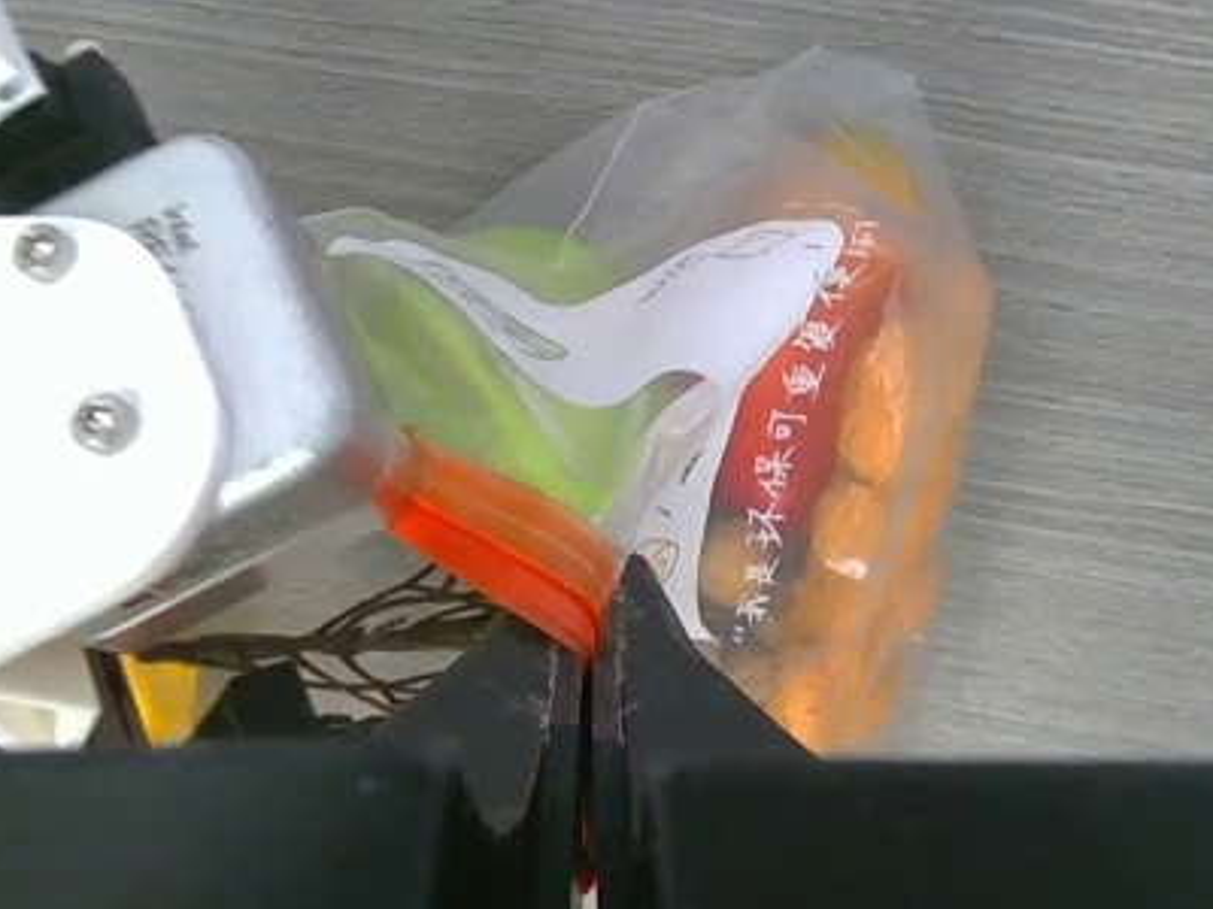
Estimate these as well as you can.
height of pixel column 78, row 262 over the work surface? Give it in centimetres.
approximately 24.6 centimeters
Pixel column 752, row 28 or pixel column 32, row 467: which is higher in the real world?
pixel column 32, row 467
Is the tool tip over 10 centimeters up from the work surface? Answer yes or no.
yes
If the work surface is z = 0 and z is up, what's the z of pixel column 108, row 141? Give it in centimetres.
approximately 23.7 centimeters
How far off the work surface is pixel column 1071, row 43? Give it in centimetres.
approximately 0.0 centimeters
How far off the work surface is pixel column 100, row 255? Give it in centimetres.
approximately 24.6 centimeters
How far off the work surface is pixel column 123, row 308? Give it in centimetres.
approximately 24.7 centimeters
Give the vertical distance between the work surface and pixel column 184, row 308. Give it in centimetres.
approximately 24.6 centimeters
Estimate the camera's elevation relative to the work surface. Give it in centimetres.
approximately 35.3 centimeters
